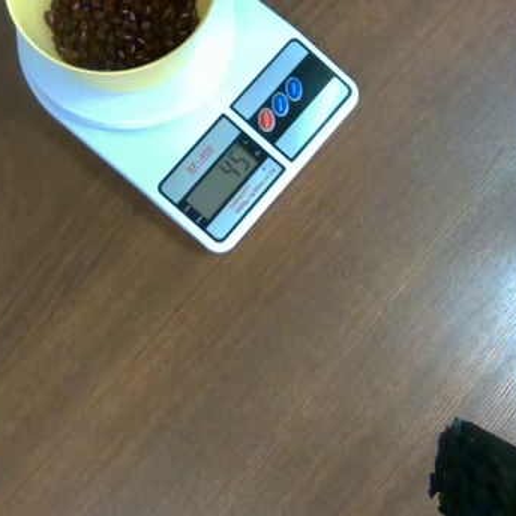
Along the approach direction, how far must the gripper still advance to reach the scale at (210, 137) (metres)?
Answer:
about 0.255 metres
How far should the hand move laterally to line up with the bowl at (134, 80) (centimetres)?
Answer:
left by 4.8 centimetres
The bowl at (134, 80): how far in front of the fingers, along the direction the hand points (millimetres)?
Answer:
about 222 millimetres
